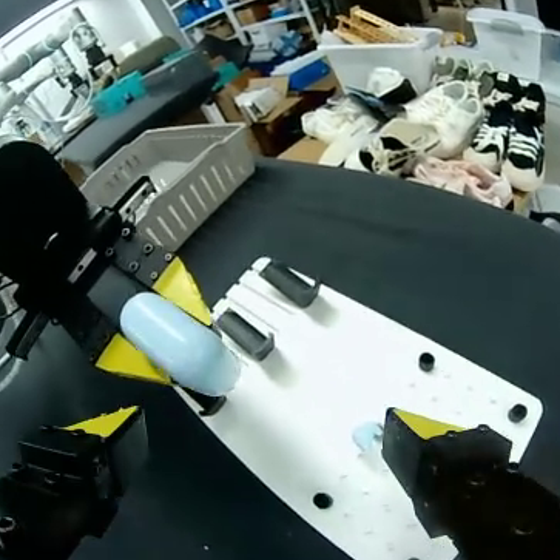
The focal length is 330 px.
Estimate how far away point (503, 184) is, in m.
0.472
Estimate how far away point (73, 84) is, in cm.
139.0
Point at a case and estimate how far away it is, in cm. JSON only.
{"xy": [178, 343], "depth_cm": 11.8}
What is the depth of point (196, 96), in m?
1.224
